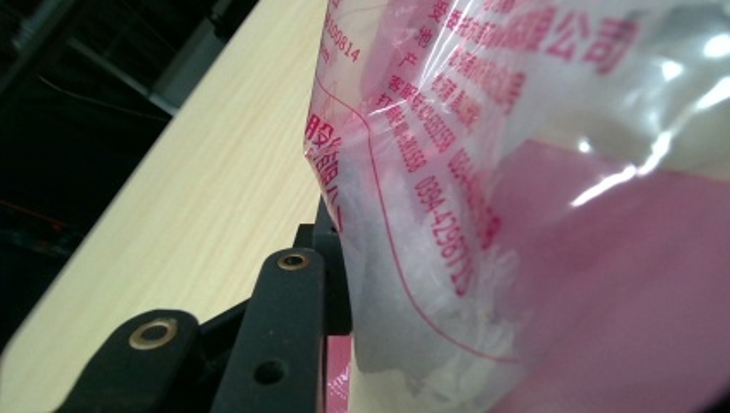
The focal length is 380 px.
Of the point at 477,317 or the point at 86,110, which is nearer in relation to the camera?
the point at 477,317

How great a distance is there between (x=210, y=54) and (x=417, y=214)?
1710 mm

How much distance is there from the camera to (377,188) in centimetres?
9.4

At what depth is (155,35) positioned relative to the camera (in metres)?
1.430

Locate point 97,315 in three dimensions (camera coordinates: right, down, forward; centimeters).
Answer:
(-24.4, 9.9, 33.7)

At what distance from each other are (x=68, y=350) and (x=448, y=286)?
0.407 meters

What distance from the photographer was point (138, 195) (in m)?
0.406

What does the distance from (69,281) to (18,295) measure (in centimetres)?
100.1

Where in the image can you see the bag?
(515, 215)

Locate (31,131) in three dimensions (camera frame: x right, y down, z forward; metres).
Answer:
(-1.173, -0.265, 1.306)

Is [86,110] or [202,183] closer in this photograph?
[202,183]

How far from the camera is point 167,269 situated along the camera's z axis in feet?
0.990

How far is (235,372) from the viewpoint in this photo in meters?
0.048

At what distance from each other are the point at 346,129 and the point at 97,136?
1.666 m

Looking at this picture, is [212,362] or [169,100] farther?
[169,100]

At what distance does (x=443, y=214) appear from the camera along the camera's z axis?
8.4cm

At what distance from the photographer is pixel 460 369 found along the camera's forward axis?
0.226ft

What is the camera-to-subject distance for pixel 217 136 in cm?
35.7
